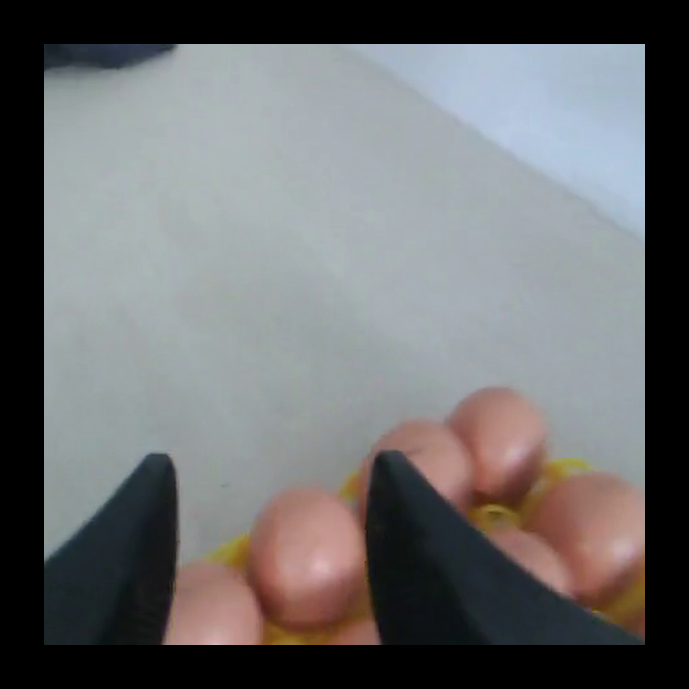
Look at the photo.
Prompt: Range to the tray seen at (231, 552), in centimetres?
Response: 23.5cm

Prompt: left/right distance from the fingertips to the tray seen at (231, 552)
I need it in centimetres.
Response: 1.6cm to the left

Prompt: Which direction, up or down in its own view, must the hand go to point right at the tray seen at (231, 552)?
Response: Down

